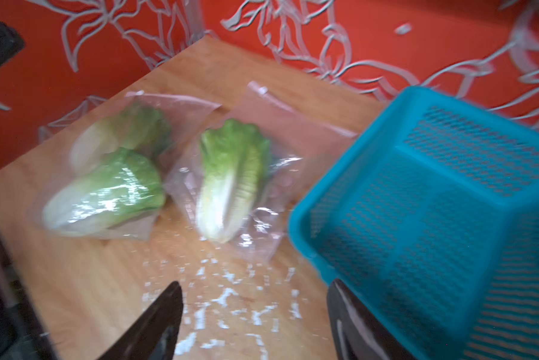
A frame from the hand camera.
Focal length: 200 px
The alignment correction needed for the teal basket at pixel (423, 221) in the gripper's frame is 27.5 cm to the right and 12.4 cm down.
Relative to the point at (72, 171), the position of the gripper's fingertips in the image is lower.
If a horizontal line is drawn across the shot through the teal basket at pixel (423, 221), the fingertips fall below it.
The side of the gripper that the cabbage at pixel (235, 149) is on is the left.
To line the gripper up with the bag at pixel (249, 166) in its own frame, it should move 1.3 cm to the left and 3.7 cm down.
